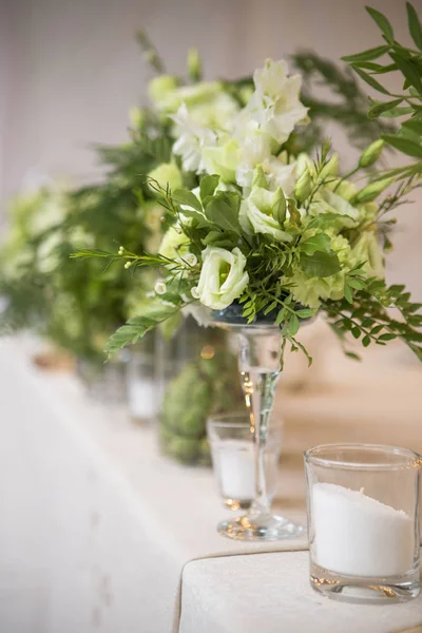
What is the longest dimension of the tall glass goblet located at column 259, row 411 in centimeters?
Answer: 19.4 cm
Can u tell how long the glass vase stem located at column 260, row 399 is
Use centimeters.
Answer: 15.1 cm
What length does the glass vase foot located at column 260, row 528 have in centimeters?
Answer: 7.1 cm
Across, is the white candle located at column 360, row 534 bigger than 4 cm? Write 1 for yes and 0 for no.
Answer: 1
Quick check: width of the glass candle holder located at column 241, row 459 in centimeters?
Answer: 6.1 cm
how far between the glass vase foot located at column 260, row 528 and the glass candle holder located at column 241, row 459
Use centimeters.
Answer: 7.9 cm
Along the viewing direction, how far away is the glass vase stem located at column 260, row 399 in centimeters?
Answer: 93.9 cm
